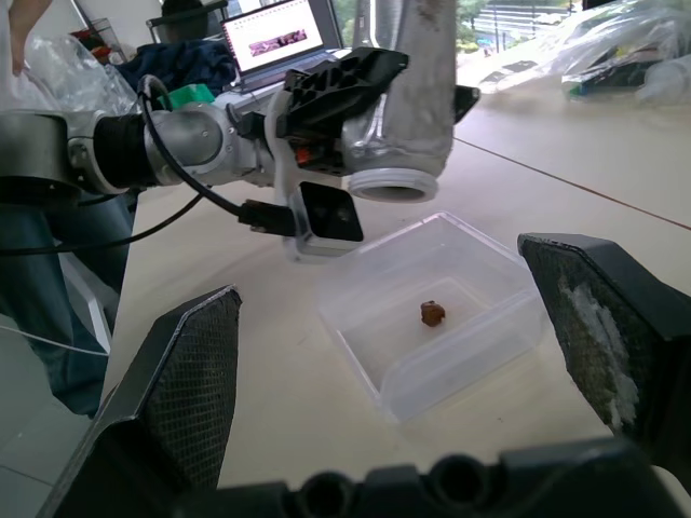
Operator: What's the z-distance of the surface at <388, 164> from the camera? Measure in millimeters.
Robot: 217 millimeters
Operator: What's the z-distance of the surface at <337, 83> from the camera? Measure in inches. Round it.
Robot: 9 inches
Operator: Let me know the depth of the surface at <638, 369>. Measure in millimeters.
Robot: 62 millimeters
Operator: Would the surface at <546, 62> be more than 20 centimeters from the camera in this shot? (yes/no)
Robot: yes
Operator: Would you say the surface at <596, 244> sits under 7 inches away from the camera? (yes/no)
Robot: yes
